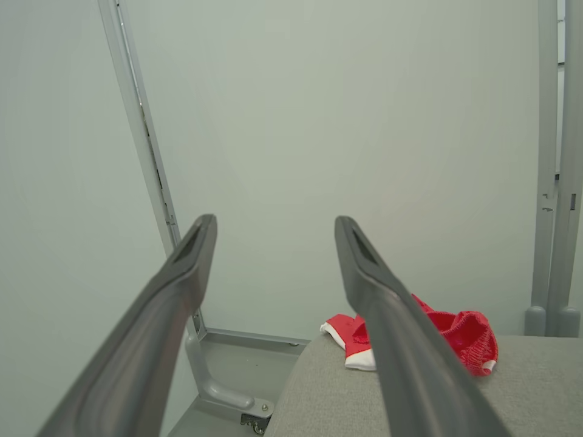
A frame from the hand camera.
**Question:** From the camera's viewpoint, is the spot at pixel (407, 326) closer in than the garment near (460, 334)?
**Answer:** yes

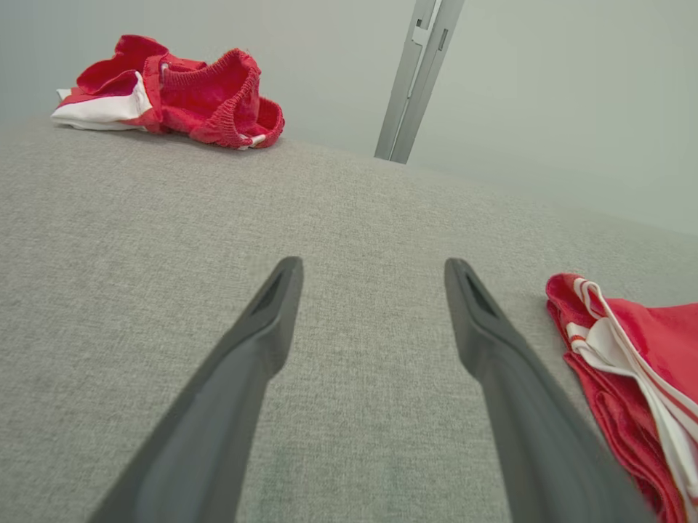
**Question:** From the camera's viewpoint, is the spot at pixel (14, 406) closer in than the spot at pixel (690, 447)?
**Answer:** yes

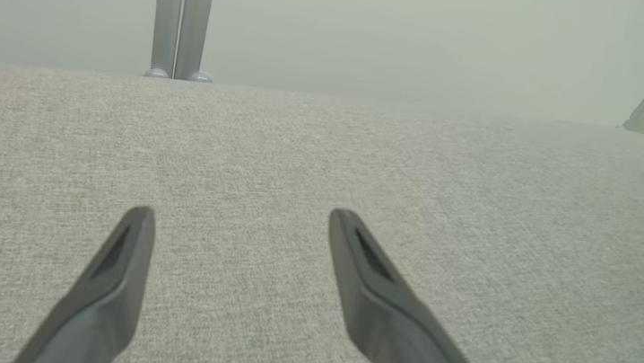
**Question:** From the camera's viewpoint, is the metal post near (199, 0) closer in than the spot at pixel (272, 166)?
**Answer:** no

